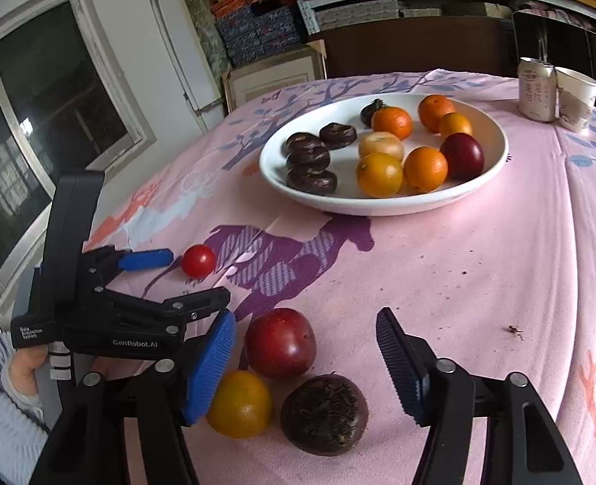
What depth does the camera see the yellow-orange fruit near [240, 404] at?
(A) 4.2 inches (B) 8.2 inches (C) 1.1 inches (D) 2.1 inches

(A)

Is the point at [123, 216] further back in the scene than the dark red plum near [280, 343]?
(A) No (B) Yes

(B)

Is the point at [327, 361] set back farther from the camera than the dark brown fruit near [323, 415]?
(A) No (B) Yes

(B)

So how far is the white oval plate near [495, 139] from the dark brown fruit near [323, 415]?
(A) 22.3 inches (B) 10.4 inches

(B)

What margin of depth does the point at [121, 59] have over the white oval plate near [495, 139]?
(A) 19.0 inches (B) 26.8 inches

(B)

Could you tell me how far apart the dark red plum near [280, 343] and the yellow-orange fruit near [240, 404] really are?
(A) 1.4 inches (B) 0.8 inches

(A)

